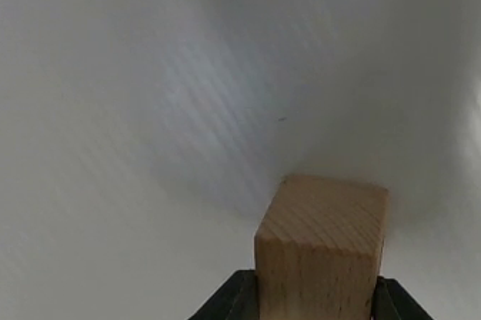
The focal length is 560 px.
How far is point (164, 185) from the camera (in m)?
0.164
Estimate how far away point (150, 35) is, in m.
0.140
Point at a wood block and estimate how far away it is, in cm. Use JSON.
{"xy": [320, 236], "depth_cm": 13.3}
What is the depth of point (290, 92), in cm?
14.3
